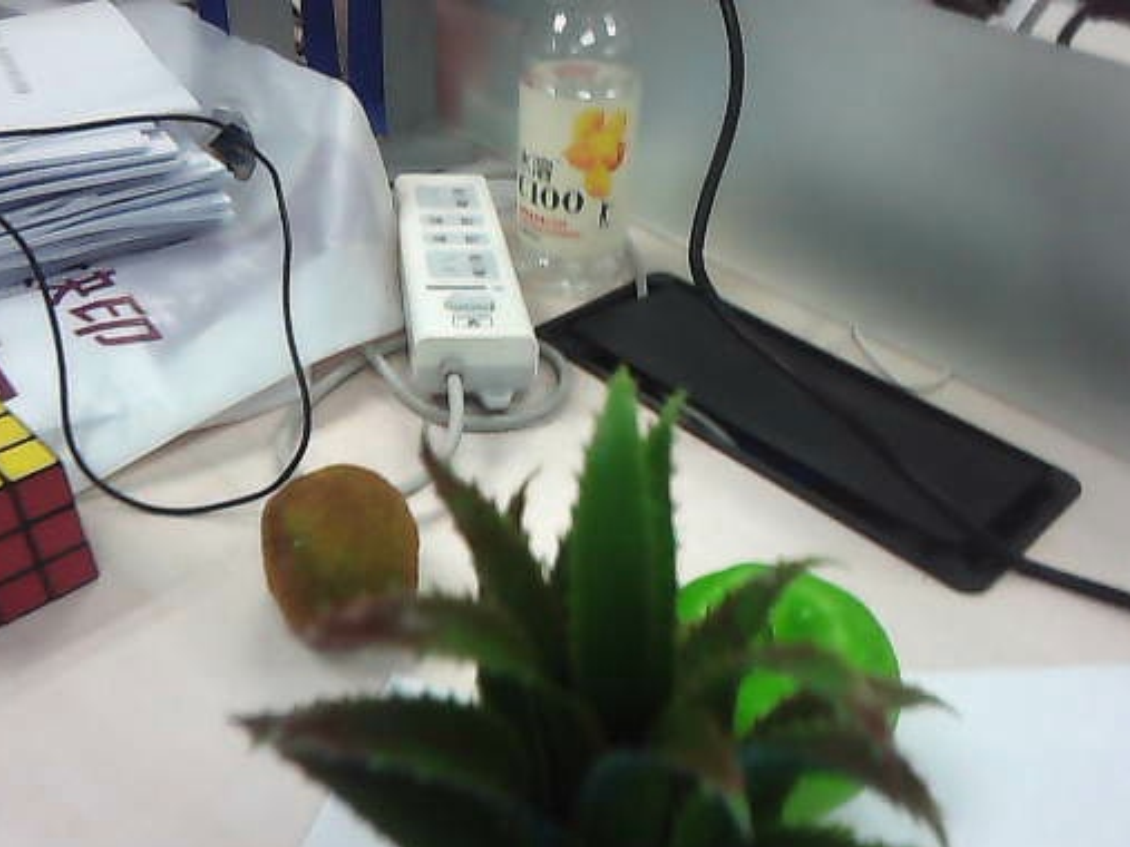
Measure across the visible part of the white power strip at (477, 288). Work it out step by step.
Physical size ≈ 5.6 cm
Edge pixels: (405, 297), (518, 284)
Size in the image = sqrt((518 - 405)^2 + (297 - 284)^2) = 114 px
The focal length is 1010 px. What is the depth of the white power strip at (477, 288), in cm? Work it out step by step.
Distance from the camera = focal length * physical size / size in the image = 1010 * 5.6 / 114 = 49.6 cm
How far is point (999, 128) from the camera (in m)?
0.479
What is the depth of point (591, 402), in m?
0.503
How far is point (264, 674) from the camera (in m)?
0.364
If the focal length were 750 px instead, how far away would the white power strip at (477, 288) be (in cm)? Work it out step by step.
Distance from the camera = focal length * physical size / size in the image = 750 * 5.6 / 114 = 36.8 cm
